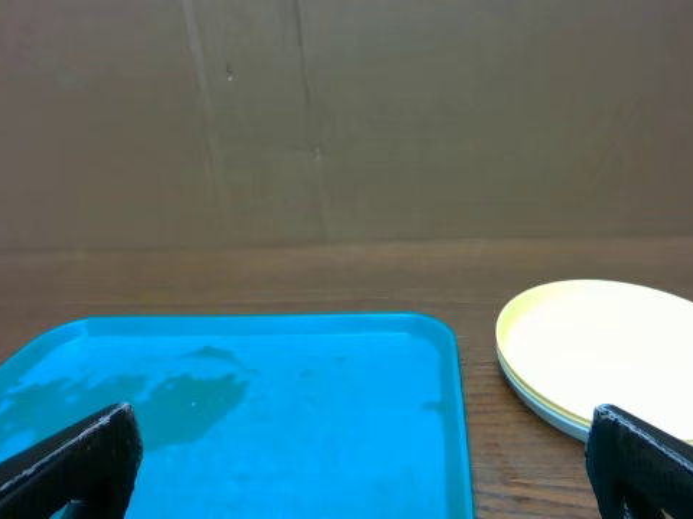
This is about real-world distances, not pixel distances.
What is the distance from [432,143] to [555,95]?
14.9 cm

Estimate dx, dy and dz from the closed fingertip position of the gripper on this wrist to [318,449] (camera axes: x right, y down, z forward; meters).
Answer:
(-0.022, 0.096, 0.228)

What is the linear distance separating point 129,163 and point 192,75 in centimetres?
16.5

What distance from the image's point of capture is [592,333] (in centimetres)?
39.1

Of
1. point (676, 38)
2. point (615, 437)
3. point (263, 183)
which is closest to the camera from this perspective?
point (615, 437)

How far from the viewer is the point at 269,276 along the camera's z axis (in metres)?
0.59

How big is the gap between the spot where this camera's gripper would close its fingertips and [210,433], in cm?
28.9

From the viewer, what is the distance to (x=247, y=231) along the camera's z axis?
26.76 inches

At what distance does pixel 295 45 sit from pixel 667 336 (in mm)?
494

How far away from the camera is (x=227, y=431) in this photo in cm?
34.7

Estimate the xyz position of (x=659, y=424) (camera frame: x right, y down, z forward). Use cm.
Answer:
(20.6, 10.9, 29.9)

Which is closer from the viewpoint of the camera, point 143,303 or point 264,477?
point 264,477

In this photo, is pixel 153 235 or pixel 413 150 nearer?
pixel 413 150

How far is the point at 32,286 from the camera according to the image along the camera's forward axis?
0.64 meters

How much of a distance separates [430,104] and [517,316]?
290 millimetres

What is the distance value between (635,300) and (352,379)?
0.25 meters

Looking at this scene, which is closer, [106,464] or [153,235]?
[106,464]

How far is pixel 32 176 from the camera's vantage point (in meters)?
0.71

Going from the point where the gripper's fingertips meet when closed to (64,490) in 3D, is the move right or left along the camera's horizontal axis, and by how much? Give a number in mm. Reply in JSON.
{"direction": "left", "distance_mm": 47}

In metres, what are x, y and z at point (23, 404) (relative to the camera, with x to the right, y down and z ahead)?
(-0.275, 0.124, 0.405)

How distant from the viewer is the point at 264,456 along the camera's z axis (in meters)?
0.32

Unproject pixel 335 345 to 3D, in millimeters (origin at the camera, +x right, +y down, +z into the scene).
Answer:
(-9, 78, 429)

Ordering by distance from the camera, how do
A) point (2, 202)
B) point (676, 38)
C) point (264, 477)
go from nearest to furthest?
point (264, 477), point (676, 38), point (2, 202)

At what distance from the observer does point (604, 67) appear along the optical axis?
1.668ft

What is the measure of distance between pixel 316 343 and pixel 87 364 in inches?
8.62

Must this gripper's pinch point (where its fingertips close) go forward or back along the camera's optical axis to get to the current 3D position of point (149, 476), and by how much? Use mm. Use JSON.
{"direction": "forward", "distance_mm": 224}

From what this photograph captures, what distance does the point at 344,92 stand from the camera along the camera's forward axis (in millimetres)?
574
